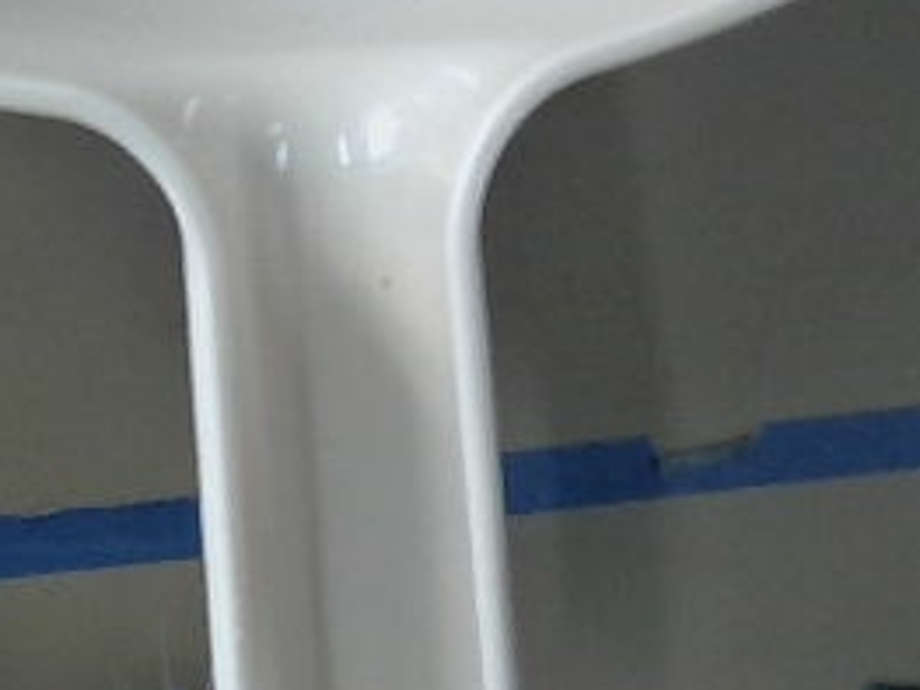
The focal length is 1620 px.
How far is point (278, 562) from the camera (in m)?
0.162
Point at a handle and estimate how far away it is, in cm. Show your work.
Pixel: (351, 495)
Edge pixels: (216, 652), (509, 633)
Size in pixels = √((509 - 216)² + (652 - 633)²) = 294 px
Real size ≈ 3.0 cm
Depth = focal length · real size / size in pixels = 1620 · 3.0 / 294 = 16.5 cm
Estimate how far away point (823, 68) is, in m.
0.229
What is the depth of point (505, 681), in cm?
16.4
